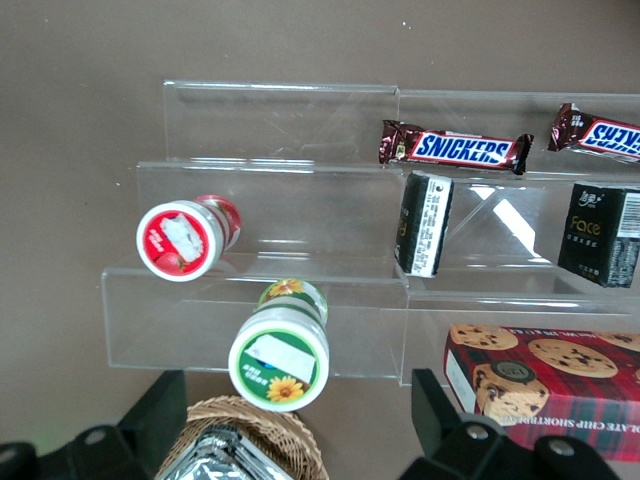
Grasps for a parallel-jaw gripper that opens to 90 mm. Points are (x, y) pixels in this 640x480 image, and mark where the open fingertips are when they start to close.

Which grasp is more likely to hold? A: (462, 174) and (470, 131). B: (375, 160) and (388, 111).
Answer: A

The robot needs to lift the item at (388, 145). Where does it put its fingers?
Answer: [[435, 118], [469, 183]]

